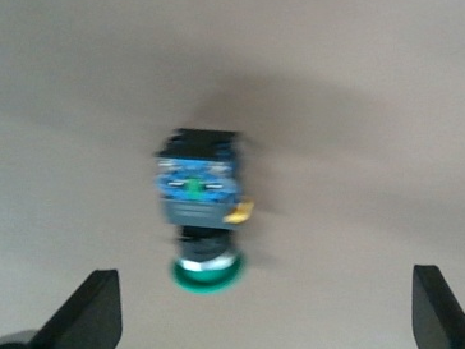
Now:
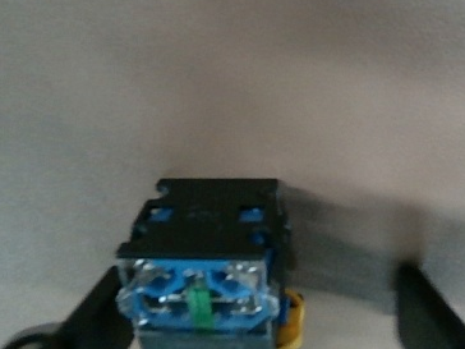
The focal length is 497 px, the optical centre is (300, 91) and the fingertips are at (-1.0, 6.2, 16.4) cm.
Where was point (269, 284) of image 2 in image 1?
[233, 177]
